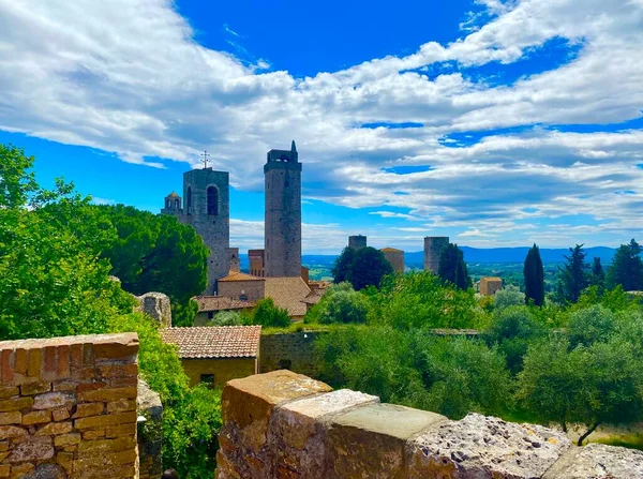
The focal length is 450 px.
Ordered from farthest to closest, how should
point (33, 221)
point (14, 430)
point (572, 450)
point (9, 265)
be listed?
point (33, 221) > point (9, 265) > point (14, 430) > point (572, 450)

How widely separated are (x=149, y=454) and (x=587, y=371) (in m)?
13.4

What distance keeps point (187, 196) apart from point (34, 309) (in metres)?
45.2

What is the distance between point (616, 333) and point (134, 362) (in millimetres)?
19429

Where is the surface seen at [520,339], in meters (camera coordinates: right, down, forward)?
(8.33, 4.18, 19.03)

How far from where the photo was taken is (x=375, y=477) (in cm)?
195

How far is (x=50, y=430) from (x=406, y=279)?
95.7 feet

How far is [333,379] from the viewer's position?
18.6 metres

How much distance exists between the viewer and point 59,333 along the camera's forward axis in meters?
6.79

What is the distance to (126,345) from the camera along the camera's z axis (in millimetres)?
3574

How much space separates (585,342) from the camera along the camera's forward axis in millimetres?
18469

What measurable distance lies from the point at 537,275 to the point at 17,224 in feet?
129

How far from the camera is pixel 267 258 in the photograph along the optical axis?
56875 millimetres

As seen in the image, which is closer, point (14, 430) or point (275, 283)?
point (14, 430)

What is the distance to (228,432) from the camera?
103 inches

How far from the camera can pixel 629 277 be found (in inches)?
1662

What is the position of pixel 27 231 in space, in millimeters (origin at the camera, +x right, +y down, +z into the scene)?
(-4886, -125, 7543)

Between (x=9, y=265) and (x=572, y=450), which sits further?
(x=9, y=265)

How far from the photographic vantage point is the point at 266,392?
2.50 meters

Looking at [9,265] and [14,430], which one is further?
[9,265]

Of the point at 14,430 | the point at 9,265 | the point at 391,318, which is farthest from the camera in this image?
the point at 391,318

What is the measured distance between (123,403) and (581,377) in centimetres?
1480

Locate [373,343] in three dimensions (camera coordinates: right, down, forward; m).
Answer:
(1.94, 3.88, 16.95)
